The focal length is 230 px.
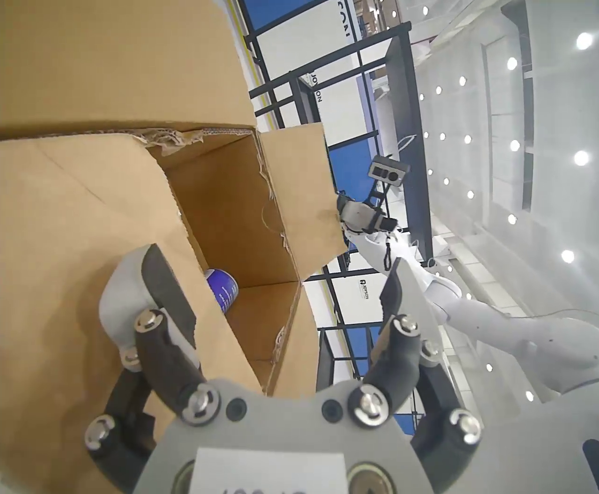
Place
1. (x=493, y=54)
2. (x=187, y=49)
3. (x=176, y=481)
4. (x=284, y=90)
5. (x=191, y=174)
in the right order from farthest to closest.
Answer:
(x=493, y=54) → (x=284, y=90) → (x=191, y=174) → (x=187, y=49) → (x=176, y=481)

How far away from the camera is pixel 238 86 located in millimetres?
238

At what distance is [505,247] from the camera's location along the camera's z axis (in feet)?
14.905

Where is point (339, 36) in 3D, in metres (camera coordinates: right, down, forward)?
(0.433, -2.239, 2.334)

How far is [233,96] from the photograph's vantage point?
22.4cm

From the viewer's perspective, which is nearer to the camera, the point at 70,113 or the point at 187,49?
the point at 70,113

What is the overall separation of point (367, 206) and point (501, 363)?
5374 mm

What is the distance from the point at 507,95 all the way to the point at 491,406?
17.882 ft

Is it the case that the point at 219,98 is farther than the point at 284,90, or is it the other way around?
the point at 284,90

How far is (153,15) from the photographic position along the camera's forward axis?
126 mm

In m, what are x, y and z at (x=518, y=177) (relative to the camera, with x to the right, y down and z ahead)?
(4.168, -1.314, 4.242)

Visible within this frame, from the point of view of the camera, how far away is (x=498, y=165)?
14.260 ft

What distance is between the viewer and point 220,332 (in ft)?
0.491

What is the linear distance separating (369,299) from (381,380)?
387.7cm

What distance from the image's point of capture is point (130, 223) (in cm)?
9.9

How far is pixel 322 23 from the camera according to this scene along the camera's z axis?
2.298 meters

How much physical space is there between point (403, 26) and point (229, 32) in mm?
644

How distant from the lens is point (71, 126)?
0.083 m

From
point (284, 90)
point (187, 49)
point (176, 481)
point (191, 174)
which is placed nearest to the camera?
point (176, 481)

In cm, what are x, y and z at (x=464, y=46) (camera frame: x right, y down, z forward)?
(295.3, -356.3, 385.1)

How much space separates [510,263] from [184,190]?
19.497 feet

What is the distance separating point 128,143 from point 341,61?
310.6 cm

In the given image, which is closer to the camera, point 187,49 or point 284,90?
point 187,49
